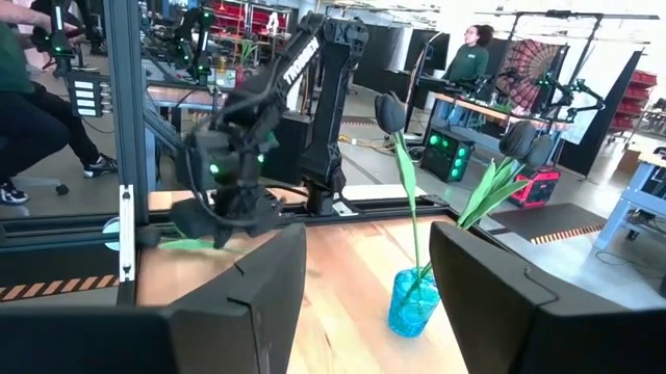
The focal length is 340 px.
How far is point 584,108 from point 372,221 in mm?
3704

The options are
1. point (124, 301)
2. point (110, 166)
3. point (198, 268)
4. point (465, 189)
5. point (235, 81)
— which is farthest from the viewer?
point (465, 189)

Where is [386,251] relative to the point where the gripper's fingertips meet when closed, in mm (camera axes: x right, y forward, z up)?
(102, 574, -121)

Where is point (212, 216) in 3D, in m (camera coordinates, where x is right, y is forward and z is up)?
(-0.172, 0.488, -0.048)

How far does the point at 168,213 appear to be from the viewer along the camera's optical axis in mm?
643

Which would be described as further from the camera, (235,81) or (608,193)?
(608,193)

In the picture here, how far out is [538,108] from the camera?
334.2 cm

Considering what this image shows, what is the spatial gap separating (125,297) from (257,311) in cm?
50.5

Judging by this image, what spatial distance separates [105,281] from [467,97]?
12.592ft

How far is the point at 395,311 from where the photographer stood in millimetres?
488

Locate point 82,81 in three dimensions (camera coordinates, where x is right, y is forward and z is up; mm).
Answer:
(-1144, 1530, 469)

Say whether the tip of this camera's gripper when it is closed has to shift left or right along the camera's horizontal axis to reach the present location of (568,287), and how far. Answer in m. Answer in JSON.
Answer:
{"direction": "right", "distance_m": 0.035}

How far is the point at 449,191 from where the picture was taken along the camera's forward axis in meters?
3.30

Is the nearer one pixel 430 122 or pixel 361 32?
pixel 361 32

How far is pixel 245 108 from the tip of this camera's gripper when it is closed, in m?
0.40

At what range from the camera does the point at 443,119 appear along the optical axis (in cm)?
378.4

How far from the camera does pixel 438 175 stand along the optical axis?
3598 mm

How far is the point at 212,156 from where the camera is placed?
0.45m

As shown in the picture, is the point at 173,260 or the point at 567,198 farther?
the point at 567,198

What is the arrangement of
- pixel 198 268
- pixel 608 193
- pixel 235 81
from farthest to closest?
pixel 608 193 > pixel 235 81 > pixel 198 268

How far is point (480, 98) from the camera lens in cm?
368.1

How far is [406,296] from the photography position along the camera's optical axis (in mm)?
473

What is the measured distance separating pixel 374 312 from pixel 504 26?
4.22 m

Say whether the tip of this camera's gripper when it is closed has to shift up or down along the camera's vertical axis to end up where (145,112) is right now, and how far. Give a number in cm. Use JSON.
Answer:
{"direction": "up", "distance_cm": 12.5}

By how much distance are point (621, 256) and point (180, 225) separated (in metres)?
3.38

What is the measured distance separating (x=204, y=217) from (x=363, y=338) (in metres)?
0.29

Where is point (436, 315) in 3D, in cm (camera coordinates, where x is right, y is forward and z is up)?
(17.0, 54.1, -21.4)
